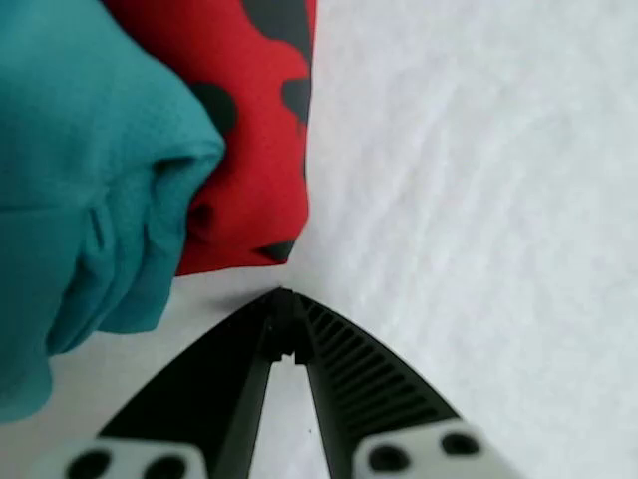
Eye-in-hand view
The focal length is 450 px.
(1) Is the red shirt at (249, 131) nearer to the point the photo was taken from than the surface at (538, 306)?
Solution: yes
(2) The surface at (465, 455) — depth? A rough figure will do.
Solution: roughly 72mm
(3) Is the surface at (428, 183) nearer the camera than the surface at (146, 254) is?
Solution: no
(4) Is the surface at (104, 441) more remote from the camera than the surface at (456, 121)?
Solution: no
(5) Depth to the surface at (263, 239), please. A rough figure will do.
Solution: roughly 91mm
